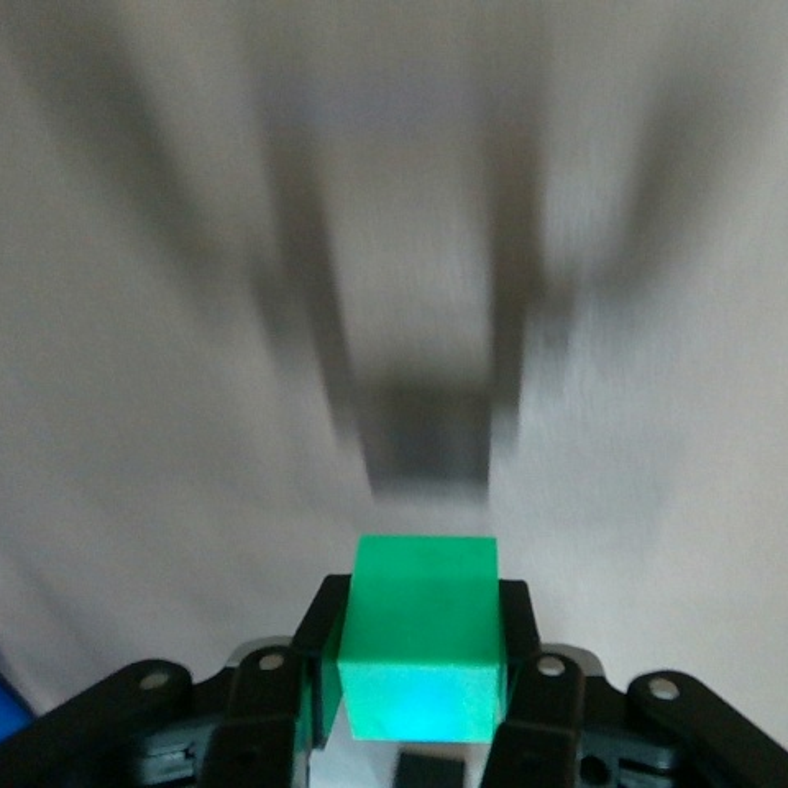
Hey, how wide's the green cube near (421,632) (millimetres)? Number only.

32

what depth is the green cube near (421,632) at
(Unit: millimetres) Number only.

126

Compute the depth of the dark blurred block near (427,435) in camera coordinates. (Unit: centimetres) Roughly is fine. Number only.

18

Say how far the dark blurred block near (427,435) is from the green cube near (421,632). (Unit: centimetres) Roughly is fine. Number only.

6

